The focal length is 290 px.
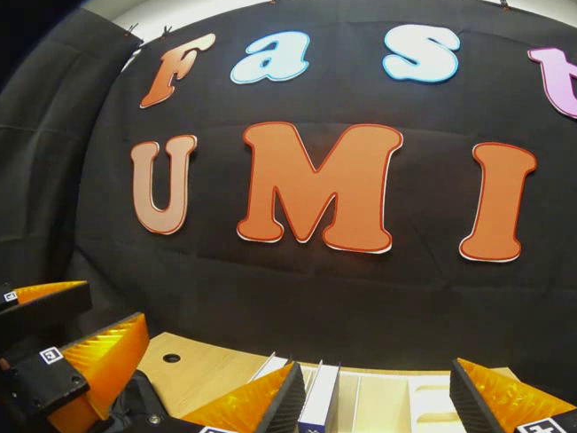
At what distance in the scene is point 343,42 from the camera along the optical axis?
0.552m

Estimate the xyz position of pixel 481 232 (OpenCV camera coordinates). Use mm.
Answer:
(386, 27, 474)

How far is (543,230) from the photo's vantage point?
0.424m

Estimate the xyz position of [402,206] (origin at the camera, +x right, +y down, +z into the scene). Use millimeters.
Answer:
(223, -26, 525)

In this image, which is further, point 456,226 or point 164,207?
point 164,207

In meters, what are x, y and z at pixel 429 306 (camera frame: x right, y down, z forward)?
(0.305, 0.225, 0.538)

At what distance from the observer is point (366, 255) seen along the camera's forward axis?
56.6cm

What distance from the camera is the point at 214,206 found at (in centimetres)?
67.7

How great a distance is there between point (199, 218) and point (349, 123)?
0.434 m

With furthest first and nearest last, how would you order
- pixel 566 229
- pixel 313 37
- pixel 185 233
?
pixel 185 233
pixel 313 37
pixel 566 229

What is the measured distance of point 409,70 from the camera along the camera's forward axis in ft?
1.651

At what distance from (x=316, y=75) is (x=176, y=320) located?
857 mm

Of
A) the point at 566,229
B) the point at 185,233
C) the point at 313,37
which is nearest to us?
the point at 566,229

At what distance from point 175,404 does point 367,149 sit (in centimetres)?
73.8

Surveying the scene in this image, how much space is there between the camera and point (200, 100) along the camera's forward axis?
0.679 m

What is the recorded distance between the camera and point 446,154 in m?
0.485

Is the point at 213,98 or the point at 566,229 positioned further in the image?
the point at 213,98

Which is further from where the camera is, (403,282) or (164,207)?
(164,207)

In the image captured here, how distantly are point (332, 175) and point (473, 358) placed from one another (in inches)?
24.47

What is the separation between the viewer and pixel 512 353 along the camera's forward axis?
470 millimetres

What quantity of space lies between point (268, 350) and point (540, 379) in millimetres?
816

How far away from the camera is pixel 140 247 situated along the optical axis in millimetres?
803

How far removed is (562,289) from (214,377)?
0.903m
